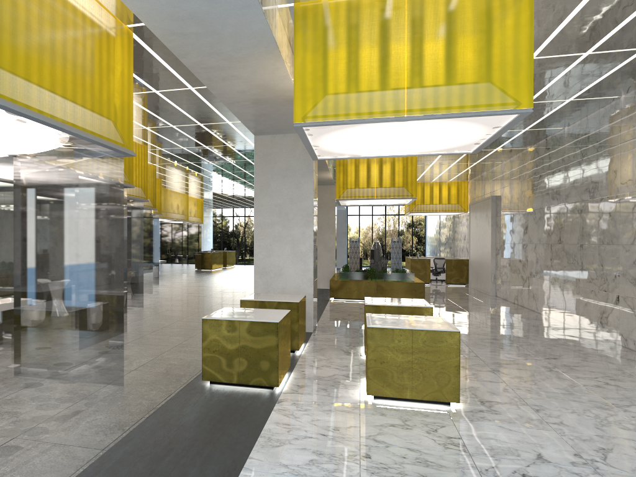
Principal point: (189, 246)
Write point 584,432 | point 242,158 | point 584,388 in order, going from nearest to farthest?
1. point 584,432
2. point 584,388
3. point 242,158

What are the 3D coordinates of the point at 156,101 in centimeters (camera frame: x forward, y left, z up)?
(1316, 81, 360)

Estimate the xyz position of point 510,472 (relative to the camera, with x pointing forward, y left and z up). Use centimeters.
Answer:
(560, -338, -239)

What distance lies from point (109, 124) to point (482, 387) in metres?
7.47

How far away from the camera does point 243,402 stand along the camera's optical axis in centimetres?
800

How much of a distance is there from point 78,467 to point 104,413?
178 cm

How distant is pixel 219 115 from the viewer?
48.0 feet

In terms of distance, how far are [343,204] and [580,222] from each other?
407 inches

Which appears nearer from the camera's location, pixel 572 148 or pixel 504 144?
pixel 572 148

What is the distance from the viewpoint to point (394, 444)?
20.9 ft

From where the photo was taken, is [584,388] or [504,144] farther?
[504,144]

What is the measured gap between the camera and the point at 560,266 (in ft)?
53.6

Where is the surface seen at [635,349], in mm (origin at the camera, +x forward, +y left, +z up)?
(11884, -10002, -2305)

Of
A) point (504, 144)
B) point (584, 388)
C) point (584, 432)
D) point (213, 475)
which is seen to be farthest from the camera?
point (504, 144)

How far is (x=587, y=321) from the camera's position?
14373mm

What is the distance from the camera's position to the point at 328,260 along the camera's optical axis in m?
27.5

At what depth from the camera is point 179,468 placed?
18.6ft

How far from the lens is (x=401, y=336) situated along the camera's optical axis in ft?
26.0

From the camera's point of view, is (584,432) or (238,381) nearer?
(584,432)

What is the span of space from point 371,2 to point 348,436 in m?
5.88

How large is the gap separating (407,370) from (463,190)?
2576cm

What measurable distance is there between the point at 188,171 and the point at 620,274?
17.6m

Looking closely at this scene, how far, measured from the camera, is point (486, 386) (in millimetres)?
8980
